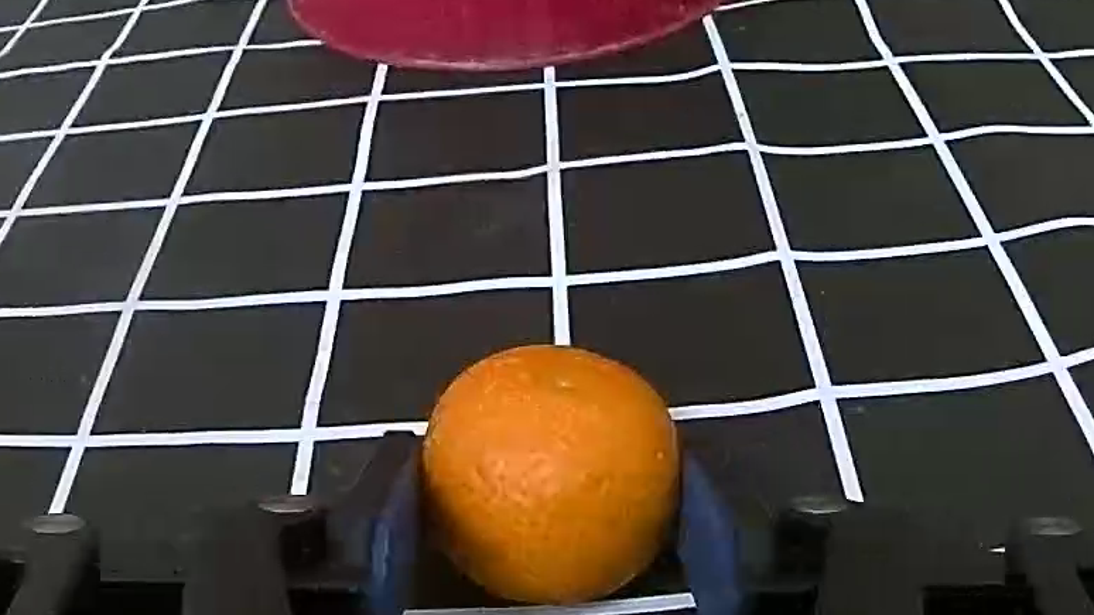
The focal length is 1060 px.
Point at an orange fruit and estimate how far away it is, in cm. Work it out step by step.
Position in the image: (549, 463)
Edges: (550, 345), (550, 602)
Apparent span = 602 - 345 = 257 px
True span: about 3.6 cm
Distance = focal length * true span / apparent span = 1060 * 3.6 / 257 = 14.8 cm
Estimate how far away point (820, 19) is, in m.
0.29
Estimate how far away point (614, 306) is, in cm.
20.3
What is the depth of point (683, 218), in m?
0.22
